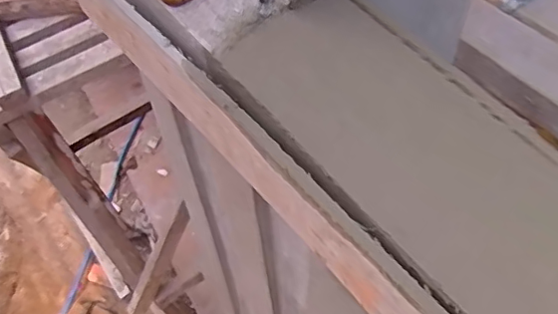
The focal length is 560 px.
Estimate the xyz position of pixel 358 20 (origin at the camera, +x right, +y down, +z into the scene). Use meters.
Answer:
(0.067, -0.116, 0.476)

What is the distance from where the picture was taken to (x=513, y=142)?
1.346 ft

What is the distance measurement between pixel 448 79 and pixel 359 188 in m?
0.125

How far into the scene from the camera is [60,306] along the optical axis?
7.105 ft

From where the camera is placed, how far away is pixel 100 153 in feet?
7.843

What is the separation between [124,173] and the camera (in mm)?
2357

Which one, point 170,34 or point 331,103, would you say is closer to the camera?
point 331,103

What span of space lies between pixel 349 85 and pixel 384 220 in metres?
0.117

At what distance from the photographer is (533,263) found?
1.168ft

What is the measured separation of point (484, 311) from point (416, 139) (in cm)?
12.9

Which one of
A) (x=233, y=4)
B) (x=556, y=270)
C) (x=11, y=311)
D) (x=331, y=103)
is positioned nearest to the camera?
(x=556, y=270)

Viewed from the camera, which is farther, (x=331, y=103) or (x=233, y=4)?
(x=233, y=4)

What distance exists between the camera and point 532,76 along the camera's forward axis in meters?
0.874

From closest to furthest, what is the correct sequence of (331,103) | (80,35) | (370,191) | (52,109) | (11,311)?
(370,191) < (331,103) < (80,35) < (11,311) < (52,109)

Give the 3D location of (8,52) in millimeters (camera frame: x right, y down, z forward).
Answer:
(-550, -213, 1103)

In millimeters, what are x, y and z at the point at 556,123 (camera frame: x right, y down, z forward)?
(415, -51, 856)

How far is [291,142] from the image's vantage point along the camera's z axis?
0.418m

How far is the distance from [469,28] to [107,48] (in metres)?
0.672

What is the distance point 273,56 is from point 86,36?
0.771 m

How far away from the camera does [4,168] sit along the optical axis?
2472 mm

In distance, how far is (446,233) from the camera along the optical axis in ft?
1.229

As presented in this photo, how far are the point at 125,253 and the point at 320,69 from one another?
3.645ft

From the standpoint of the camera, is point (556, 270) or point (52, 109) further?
point (52, 109)
